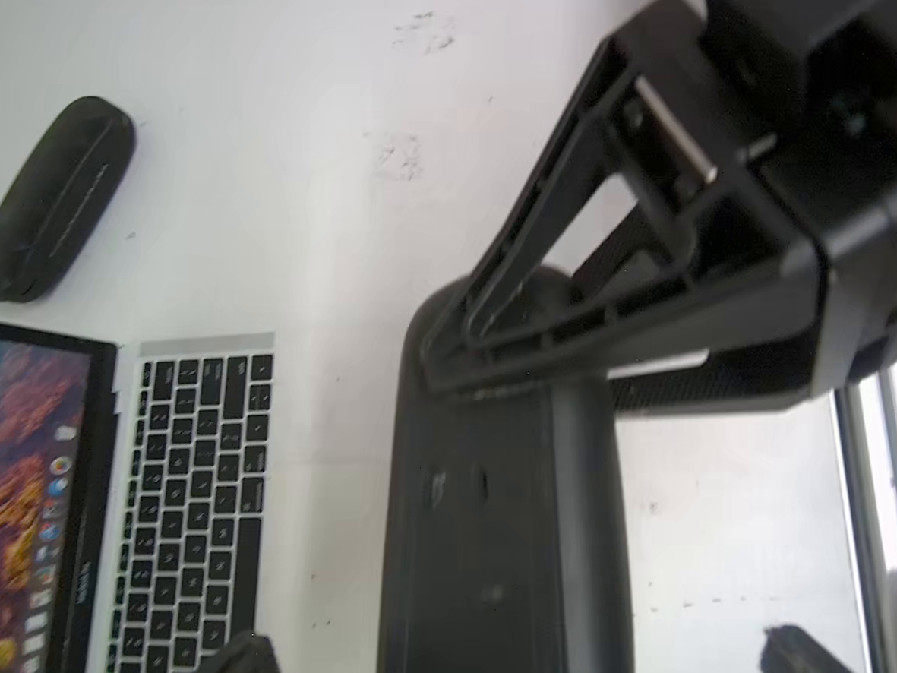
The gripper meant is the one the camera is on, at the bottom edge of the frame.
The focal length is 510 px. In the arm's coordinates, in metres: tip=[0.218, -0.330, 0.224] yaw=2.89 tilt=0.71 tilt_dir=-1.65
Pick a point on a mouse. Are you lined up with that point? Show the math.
Mouse: at (502, 544)
Spot straight below the gripper: (523, 649)
Gap right in the picture ~ -0.005 m
Gap up in the picture ~ 0.017 m
Picture right, in the arm's axes = (cos(yaw), sin(yaw)) = (cos(2.89), sin(2.89)) = (-0.969, 0.249)
Picture up, in the arm's axes = (-sin(yaw), cos(yaw)) = (-0.249, -0.969)
Move = gap right * picture right + gap up * picture up = -0.005 * (-0.969, 0.249) + 0.017 * (-0.249, -0.969) = (0.001, -0.018) m
Target = tip + move = (0.218, -0.330) + (0.001, -0.018) = (0.219, -0.348) m
Length of the move = sqrt(0.001**2 + (-0.018)**2) = 0.018 m
Lined up (within 0.02 m)? 0.018 < 0.02, so yes
